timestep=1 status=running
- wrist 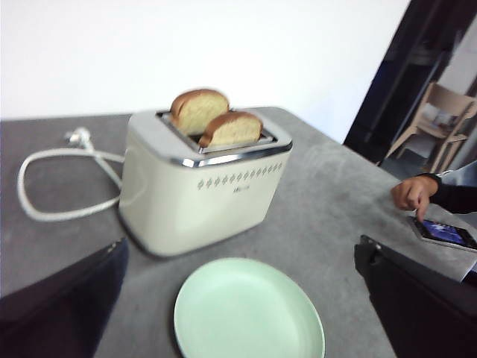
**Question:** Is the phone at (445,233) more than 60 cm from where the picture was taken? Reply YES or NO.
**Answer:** YES.

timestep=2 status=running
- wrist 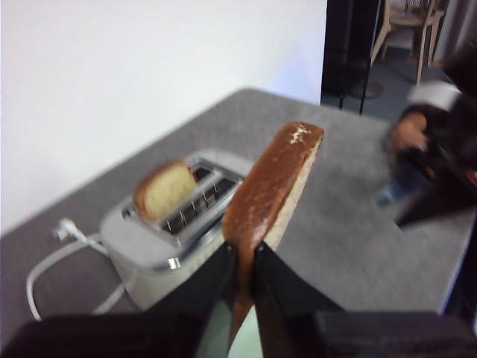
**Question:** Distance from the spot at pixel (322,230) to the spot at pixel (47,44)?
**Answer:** It comes to 66.8 cm.

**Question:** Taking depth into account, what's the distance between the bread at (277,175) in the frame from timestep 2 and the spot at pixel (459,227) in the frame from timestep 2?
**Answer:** approx 67.8 cm

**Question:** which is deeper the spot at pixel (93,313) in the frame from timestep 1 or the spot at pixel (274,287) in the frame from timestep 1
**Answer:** It's the spot at pixel (274,287) in the frame from timestep 1.

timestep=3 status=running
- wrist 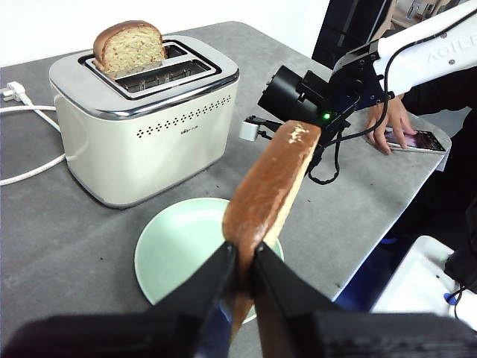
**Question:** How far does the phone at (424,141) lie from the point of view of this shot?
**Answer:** Looks like 82.4 cm.

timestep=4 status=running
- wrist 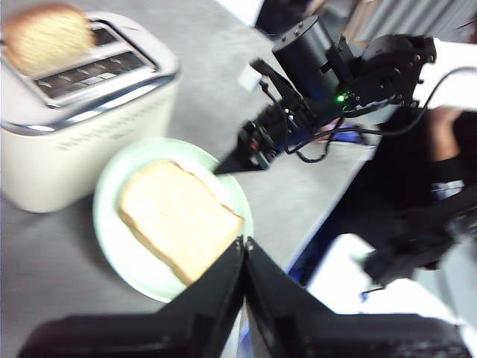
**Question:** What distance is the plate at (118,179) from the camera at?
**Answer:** I'd estimate 44.1 cm.

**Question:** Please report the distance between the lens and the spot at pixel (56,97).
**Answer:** Looks like 36.1 cm.

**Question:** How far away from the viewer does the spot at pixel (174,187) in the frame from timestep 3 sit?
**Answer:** Maybe 56.3 cm.

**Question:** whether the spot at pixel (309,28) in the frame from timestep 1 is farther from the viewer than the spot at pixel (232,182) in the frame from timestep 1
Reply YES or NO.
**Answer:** YES.

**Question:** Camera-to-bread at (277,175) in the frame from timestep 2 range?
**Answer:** The bread at (277,175) in the frame from timestep 2 sits about 13.3 cm away.

